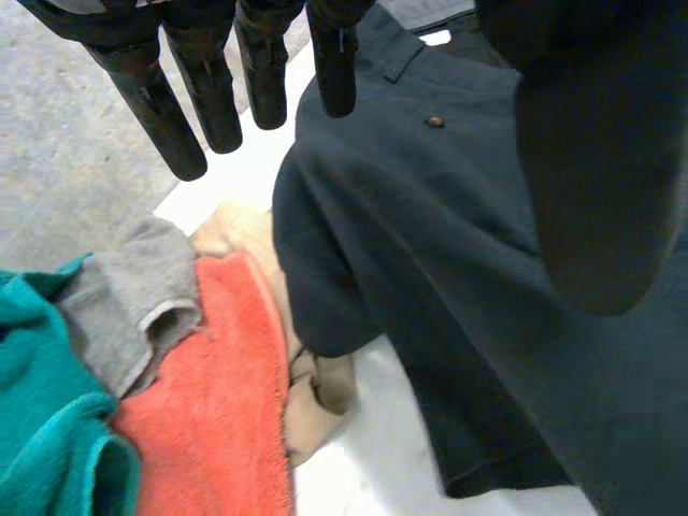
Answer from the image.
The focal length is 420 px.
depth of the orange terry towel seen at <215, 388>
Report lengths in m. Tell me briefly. It's roughly 0.296 m from the lens.
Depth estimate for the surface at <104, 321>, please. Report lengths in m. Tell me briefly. 0.363 m or so.
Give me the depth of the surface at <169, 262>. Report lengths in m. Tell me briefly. The surface at <169, 262> sits about 0.386 m away.
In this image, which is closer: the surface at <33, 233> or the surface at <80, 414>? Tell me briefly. That would be the surface at <80, 414>.
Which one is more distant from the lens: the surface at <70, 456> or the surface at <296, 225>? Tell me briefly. The surface at <296, 225> is farther.
